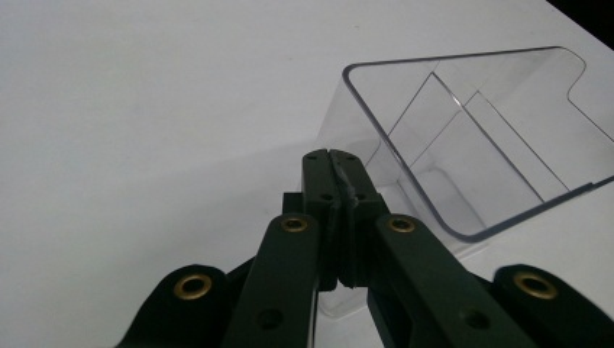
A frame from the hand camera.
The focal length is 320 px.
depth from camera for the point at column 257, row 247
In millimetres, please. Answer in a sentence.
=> Looking through the camera, the point at column 257, row 247 is about 165 mm away.
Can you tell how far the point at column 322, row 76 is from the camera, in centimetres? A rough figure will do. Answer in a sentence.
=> The camera is separated from the point at column 322, row 76 by 25 cm.
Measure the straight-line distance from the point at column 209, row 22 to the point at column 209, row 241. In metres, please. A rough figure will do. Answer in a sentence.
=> The direct distance between the point at column 209, row 22 and the point at column 209, row 241 works out to 0.19 m.
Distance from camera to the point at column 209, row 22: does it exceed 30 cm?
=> nope
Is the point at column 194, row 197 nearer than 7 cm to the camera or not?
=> nope
